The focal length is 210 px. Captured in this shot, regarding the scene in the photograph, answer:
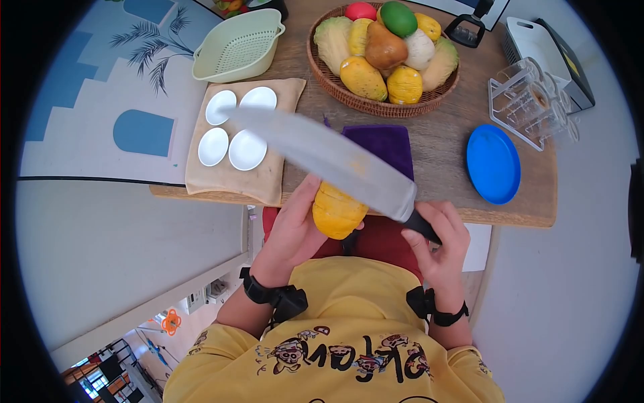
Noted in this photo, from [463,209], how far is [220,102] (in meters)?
0.587

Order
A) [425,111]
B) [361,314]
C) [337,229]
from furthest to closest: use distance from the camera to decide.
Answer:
1. [425,111]
2. [361,314]
3. [337,229]

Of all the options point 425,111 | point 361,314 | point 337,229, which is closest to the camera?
point 337,229

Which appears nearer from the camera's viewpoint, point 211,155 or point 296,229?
point 296,229

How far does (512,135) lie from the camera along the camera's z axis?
1.122 feet

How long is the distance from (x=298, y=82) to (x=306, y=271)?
1.283 ft

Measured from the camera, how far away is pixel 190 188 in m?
0.409

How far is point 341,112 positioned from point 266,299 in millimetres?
366

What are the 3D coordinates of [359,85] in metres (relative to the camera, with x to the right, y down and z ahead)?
(0.049, -0.210, 0.300)

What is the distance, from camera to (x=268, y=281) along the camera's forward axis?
0.257 metres

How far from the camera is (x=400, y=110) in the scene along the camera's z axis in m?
0.342

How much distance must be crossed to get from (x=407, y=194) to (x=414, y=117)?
0.256 metres

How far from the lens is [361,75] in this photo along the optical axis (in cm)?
28.4

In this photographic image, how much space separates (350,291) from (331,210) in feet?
0.653

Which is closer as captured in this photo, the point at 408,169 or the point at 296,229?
the point at 296,229

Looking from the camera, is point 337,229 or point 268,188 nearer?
point 337,229

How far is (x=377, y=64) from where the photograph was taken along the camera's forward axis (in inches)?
10.34

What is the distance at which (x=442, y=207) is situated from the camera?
0.216m

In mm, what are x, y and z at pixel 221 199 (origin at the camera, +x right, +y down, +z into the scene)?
(-245, -26, 421)

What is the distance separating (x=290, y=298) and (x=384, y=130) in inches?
12.89

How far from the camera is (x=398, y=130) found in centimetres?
35.7

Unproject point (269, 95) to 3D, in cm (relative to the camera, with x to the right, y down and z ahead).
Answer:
(-12.4, -23.5, 36.0)

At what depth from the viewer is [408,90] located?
299 millimetres
